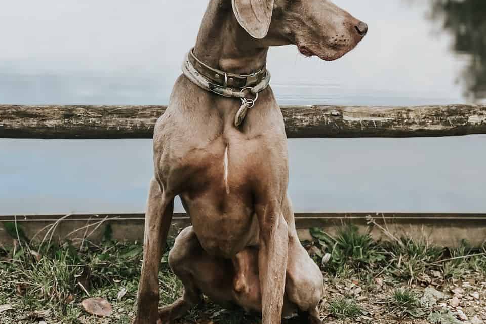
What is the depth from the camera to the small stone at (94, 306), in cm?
453.1
